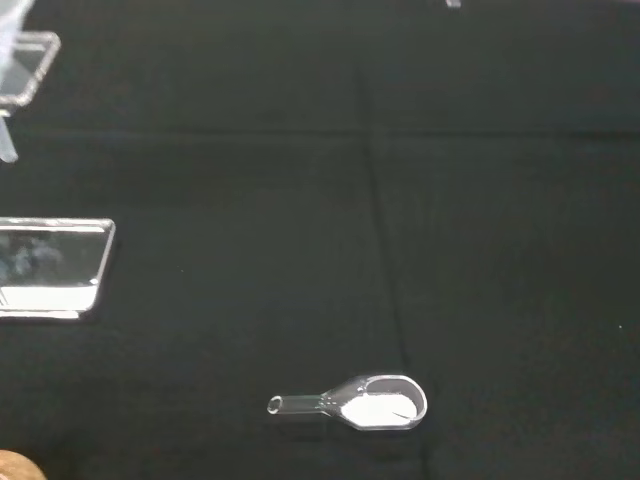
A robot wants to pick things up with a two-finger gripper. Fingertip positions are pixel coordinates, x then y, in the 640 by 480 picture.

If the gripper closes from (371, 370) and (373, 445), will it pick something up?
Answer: Yes

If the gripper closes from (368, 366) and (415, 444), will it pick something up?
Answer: Yes

